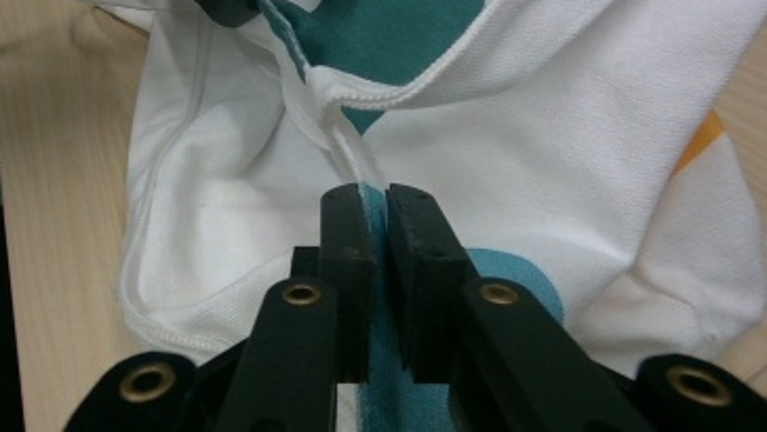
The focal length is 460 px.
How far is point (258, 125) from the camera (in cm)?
20.9
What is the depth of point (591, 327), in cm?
13.9
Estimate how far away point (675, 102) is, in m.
0.10
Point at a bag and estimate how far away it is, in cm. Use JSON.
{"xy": [492, 72], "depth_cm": 11.3}
